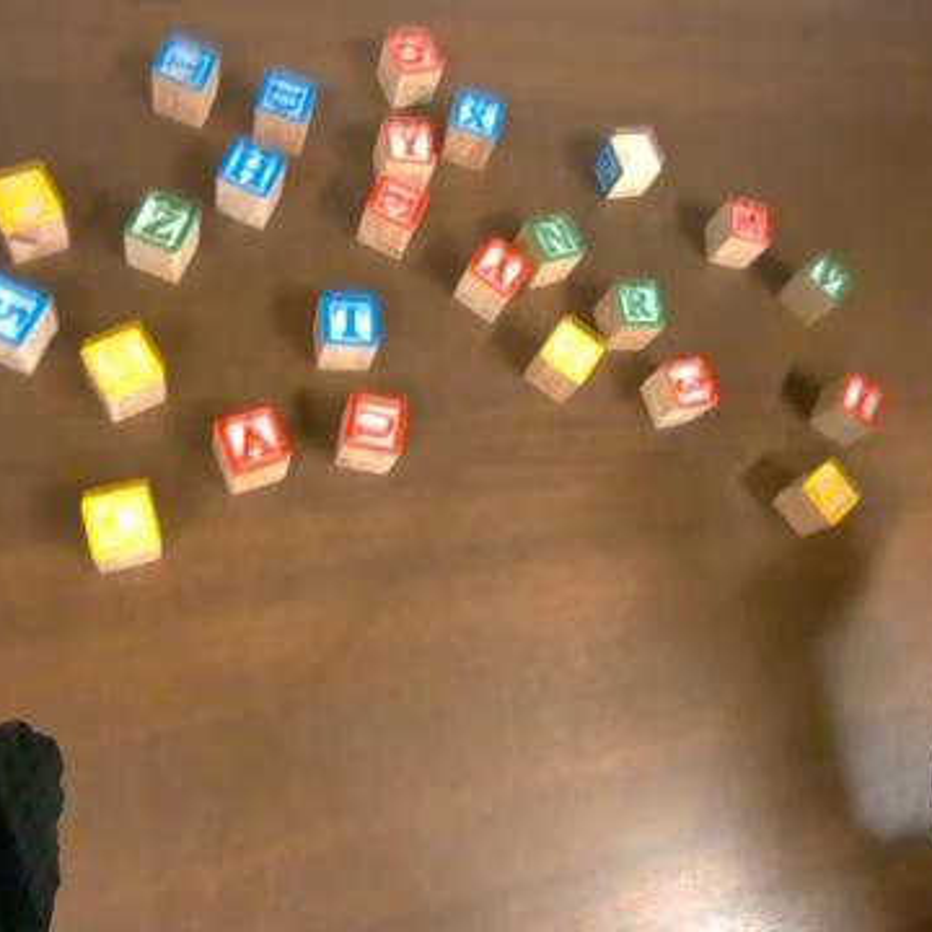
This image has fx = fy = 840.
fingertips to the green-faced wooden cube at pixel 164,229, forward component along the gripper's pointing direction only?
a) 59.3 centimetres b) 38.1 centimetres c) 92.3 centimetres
b
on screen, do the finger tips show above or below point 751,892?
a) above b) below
a
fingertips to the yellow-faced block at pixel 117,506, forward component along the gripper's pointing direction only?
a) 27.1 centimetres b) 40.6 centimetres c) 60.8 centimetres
a
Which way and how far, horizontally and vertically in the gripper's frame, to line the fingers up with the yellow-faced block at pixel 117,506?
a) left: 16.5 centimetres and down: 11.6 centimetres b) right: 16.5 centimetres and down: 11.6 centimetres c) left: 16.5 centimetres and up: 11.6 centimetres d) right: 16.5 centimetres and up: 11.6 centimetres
a
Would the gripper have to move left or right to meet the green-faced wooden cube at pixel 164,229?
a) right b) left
b
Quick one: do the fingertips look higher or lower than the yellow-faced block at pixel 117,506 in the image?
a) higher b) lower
b
